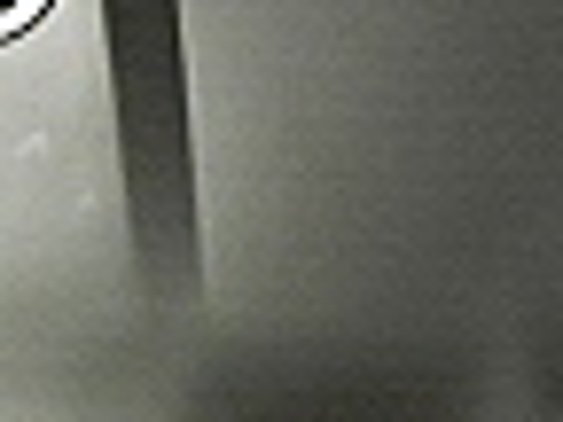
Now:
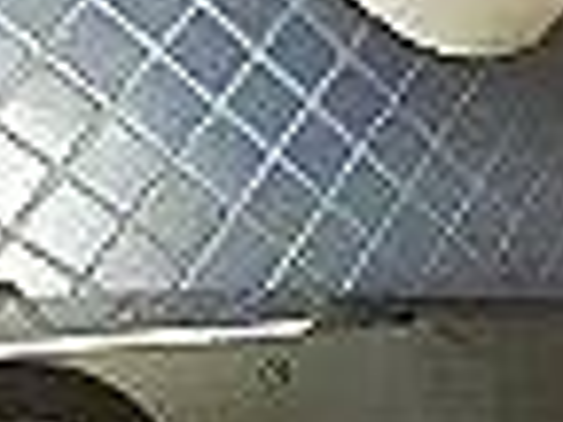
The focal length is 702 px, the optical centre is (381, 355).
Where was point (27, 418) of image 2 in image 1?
out of view
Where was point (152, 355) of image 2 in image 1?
out of view
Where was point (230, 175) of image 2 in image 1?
out of view
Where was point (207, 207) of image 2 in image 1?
out of view
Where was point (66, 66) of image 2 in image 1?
out of view
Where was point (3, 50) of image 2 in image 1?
out of view
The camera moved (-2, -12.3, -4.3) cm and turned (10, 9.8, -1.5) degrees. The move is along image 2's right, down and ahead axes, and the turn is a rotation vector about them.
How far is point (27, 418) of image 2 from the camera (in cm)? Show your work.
Same point in image 1: out of view, so can't triangulate
Depth ~ 20.1 cm
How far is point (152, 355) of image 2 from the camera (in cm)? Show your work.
Same point in image 1: out of view, so can't triangulate
Depth ~ 22.6 cm
